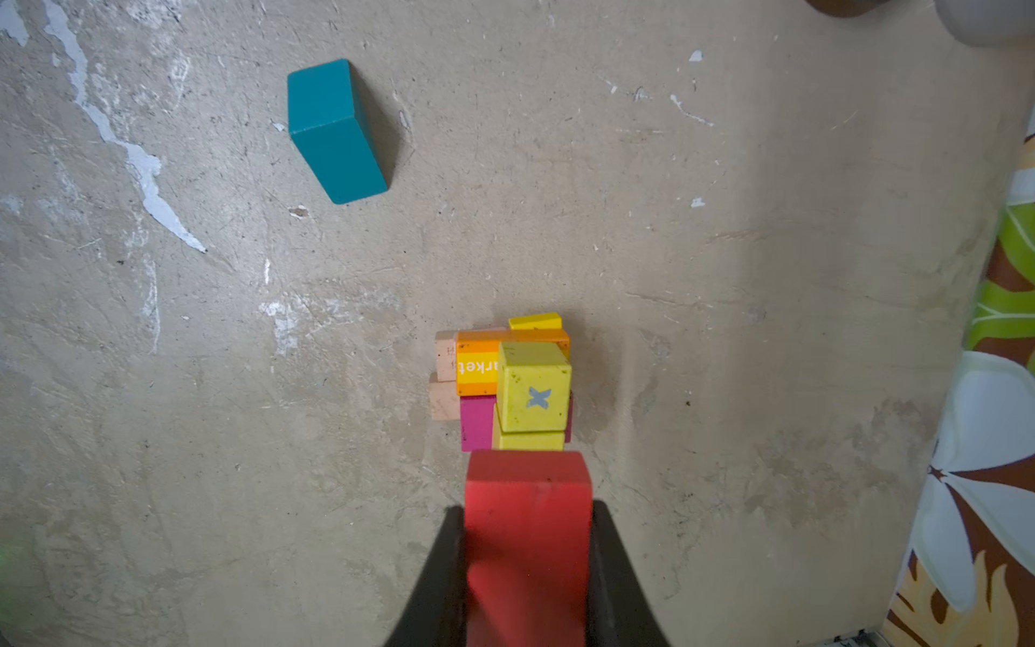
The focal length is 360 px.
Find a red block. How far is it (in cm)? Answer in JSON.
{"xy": [530, 490], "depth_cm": 7.9}
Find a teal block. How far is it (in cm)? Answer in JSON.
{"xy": [329, 129], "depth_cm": 16.0}
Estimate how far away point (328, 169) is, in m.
0.17
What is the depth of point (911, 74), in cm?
21.6
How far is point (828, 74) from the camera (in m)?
0.21
